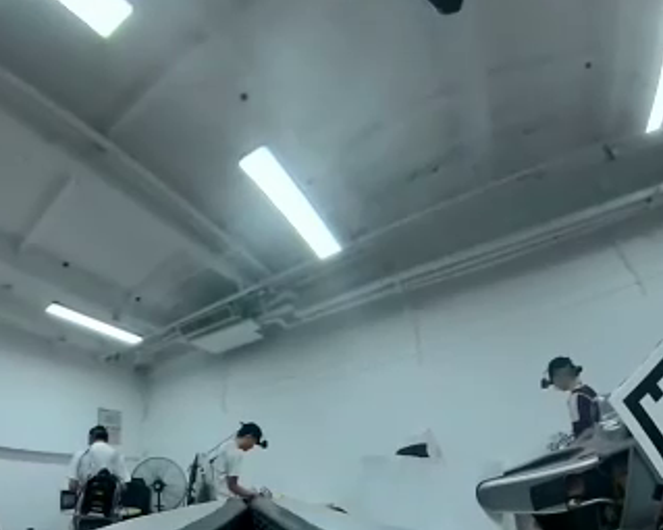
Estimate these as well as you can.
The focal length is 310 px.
the spot at column 456, row 327 depth from viewpoint - 3.43 metres
the spot at column 445, row 156 distance from viewpoint - 3.41 metres
distant one of the spot at column 223, row 321, the spot at column 46, row 215 - the spot at column 223, row 321
depth to the spot at column 210, row 225 - 2.92 metres
the spot at column 456, row 327 → the spot at column 217, row 183 length - 2.84 metres
the spot at column 19, row 306 z-depth - 2.66 metres
the spot at column 217, row 183 depth from viewpoint - 2.88 metres
